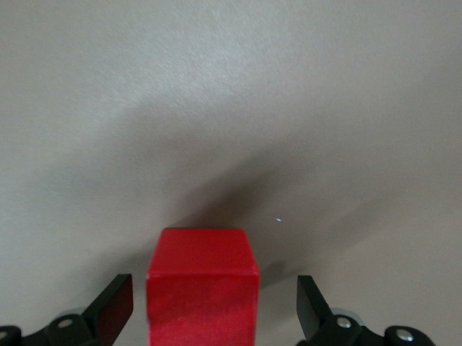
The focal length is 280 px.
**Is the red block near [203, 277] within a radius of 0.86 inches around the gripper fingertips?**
No.

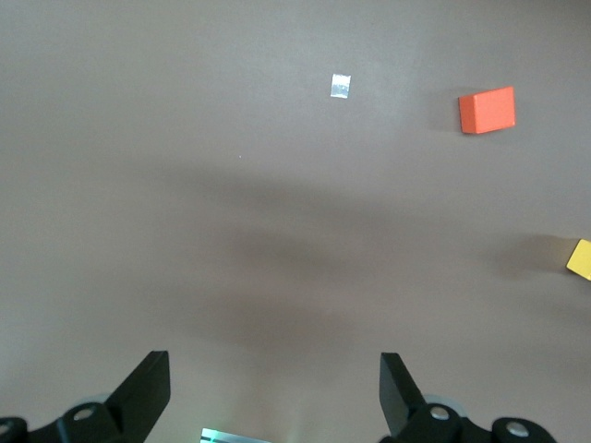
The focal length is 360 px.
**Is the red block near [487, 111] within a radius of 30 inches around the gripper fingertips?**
Yes.

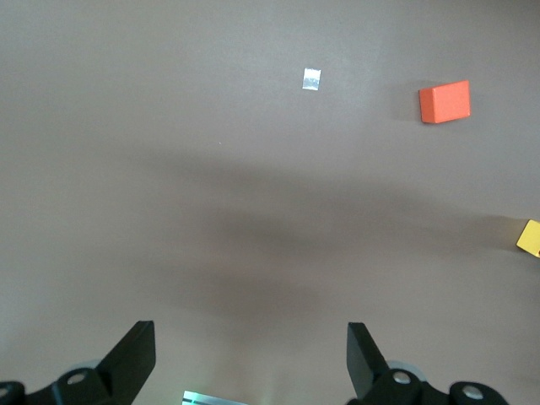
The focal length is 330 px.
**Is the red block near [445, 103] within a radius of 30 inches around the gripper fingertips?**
Yes.

